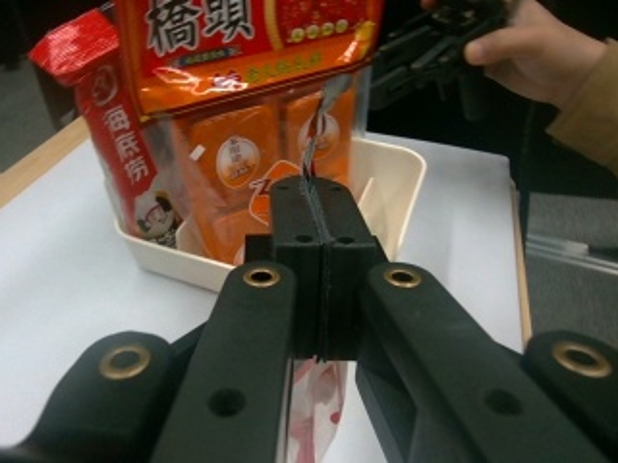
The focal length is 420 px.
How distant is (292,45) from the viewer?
277mm

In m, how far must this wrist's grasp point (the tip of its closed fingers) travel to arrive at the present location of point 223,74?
0.186

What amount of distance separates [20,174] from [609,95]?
24.16 inches

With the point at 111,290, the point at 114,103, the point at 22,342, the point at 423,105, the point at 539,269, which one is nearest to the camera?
the point at 114,103

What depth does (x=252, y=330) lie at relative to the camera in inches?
2.52

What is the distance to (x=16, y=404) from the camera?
0.898 ft

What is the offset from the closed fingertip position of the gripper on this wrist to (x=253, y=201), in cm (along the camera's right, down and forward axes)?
(-3.8, -1.8, 20.3)

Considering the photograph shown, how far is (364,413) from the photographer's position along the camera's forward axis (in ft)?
0.934

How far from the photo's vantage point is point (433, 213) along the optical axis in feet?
1.442

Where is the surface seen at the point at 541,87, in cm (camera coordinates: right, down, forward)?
(21.3, -13.3, 40.0)

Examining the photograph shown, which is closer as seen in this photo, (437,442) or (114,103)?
(437,442)

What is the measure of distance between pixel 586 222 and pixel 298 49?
162.7cm

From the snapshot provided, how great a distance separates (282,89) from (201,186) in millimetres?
85

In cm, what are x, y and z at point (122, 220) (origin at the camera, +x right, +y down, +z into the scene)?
(-15.0, -0.9, 32.6)

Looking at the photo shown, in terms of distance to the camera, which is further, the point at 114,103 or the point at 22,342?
the point at 22,342

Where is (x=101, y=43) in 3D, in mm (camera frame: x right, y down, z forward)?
(-125, -113, 242)

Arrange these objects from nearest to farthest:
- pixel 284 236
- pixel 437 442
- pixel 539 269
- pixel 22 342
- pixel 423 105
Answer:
pixel 437 442, pixel 284 236, pixel 22 342, pixel 423 105, pixel 539 269

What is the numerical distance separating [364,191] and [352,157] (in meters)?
0.037

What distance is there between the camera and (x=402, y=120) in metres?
0.596

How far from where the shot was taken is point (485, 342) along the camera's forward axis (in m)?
0.063

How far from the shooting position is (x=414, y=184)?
346mm

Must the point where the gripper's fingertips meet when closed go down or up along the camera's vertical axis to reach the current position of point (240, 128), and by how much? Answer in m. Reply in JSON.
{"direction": "up", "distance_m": 0.065}

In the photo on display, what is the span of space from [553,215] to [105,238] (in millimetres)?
1614

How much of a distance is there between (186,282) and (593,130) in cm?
38.8

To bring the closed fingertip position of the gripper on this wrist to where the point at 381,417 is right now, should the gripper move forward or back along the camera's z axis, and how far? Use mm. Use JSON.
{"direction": "back", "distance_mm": 29}

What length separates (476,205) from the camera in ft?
1.485

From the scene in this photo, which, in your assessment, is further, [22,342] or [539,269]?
[539,269]
